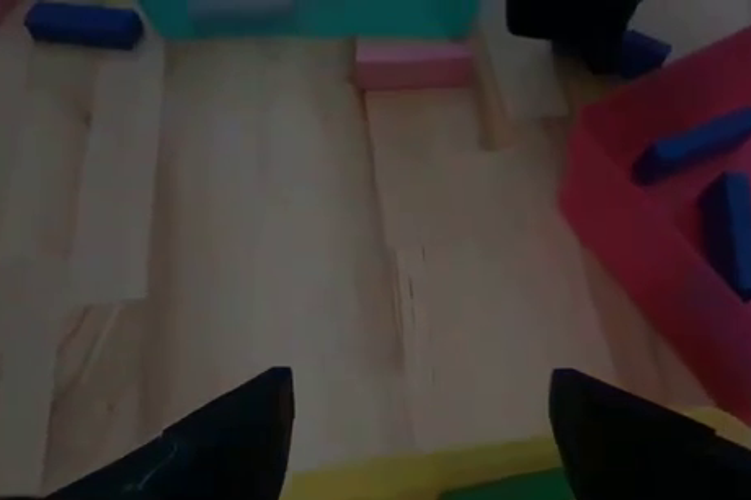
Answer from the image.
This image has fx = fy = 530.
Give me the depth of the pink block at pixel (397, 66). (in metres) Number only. 0.352
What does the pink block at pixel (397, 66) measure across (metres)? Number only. 0.028
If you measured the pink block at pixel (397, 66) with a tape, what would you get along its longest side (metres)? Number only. 0.078
